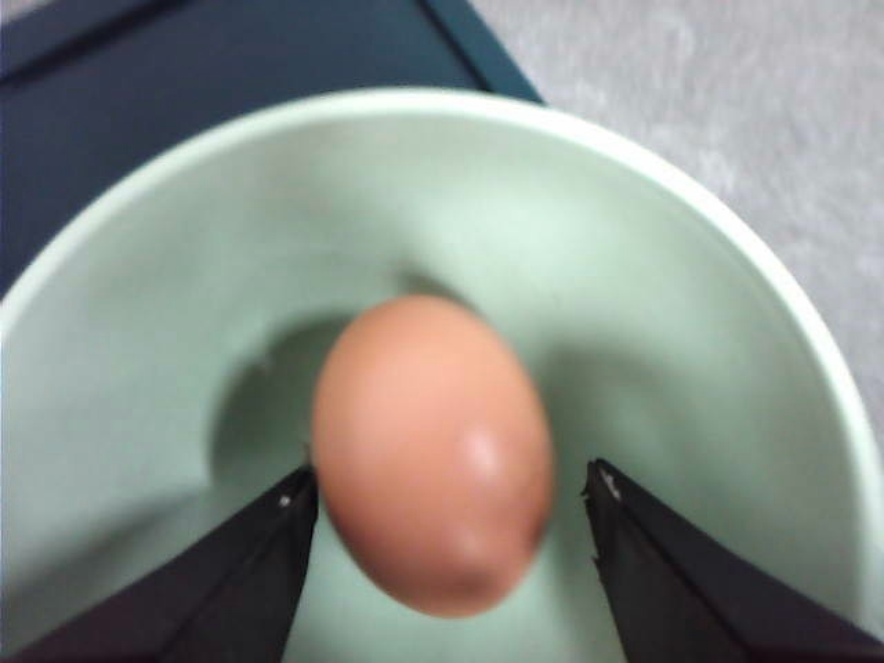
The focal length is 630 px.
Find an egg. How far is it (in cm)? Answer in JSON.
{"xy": [431, 448], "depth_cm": 10.3}
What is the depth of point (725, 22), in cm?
18.2
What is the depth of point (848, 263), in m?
0.17
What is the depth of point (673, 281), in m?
0.11
